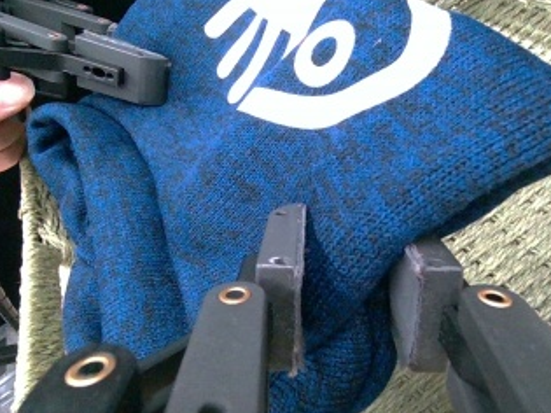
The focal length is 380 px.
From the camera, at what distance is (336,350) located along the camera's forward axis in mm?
89

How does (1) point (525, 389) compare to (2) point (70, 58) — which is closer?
(1) point (525, 389)

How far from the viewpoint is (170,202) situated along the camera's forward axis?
0.510 ft

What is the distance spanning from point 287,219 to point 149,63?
0.127 metres

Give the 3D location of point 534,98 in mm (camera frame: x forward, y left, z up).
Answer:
(71, -51, 21)

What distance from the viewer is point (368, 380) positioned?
92 mm

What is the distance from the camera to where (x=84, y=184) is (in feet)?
0.573

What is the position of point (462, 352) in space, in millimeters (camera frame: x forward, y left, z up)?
(64, -33, -26)

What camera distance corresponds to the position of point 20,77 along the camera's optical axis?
0.587ft

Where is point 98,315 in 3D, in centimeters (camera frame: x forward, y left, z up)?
(14.3, 6.4, -4.0)

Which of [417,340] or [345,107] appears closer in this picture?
[417,340]

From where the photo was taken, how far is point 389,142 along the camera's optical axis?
0.278ft

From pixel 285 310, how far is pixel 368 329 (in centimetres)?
2.9

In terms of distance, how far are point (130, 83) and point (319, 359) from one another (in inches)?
6.06

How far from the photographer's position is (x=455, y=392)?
66mm

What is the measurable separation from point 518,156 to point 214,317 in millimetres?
64

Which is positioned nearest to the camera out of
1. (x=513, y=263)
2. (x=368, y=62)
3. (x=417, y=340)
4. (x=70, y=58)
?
(x=417, y=340)

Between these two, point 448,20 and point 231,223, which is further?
point 231,223

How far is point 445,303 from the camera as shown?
71 millimetres

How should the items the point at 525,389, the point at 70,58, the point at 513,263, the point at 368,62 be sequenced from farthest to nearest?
the point at 513,263, the point at 70,58, the point at 368,62, the point at 525,389

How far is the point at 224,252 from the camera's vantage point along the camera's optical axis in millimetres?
112

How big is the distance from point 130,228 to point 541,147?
5.30 inches

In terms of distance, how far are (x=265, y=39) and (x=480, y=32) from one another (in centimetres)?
9.7
